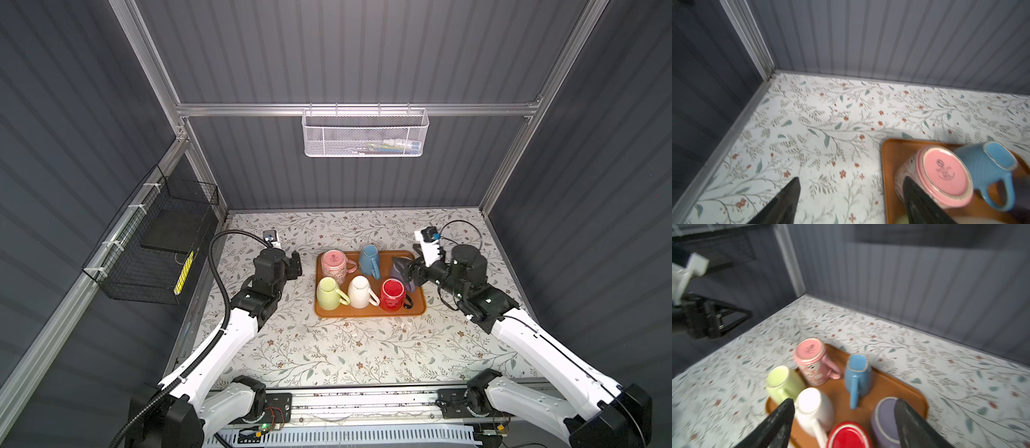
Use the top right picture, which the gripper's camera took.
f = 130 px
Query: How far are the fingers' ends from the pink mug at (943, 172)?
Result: I estimate 0.186 metres.
